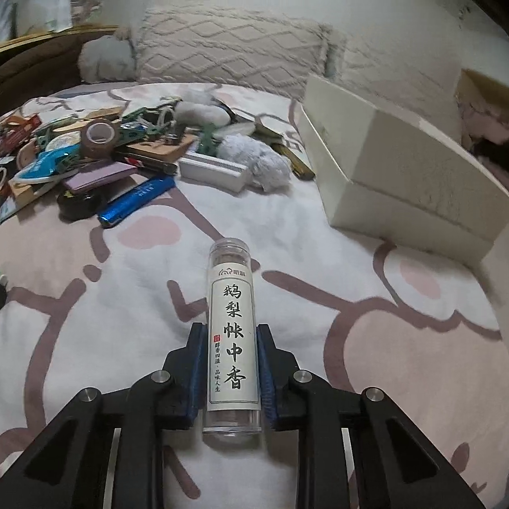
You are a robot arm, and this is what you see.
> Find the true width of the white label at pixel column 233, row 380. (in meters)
I'd estimate 0.020 m.
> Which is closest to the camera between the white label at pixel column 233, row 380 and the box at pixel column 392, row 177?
The white label is closest.
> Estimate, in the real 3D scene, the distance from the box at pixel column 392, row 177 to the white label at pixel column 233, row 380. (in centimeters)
They're about 19.2 cm apart.
